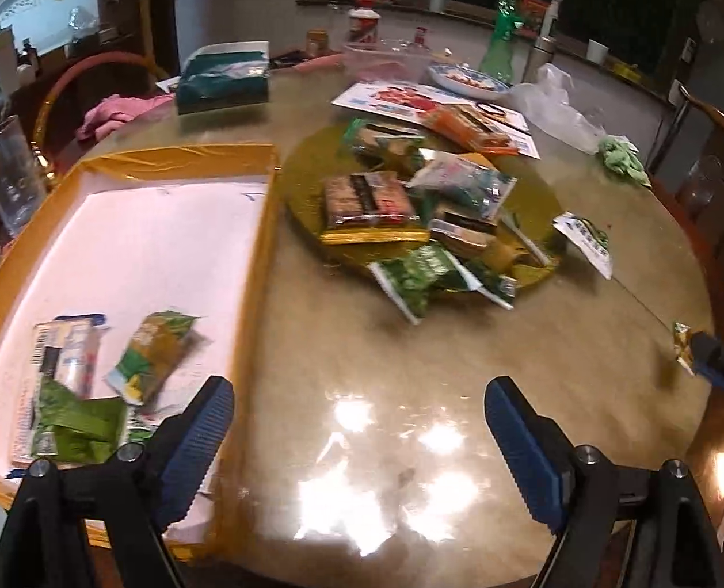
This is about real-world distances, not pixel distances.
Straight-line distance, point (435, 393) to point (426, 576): 12.7 centimetres.
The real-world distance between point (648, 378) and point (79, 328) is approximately 47.4 centimetres.
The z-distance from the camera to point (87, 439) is 13.1 centimetres.
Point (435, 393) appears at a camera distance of 23.9 centimetres.
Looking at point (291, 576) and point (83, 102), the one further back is point (83, 102).
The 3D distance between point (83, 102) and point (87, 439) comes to 145.6 centimetres.
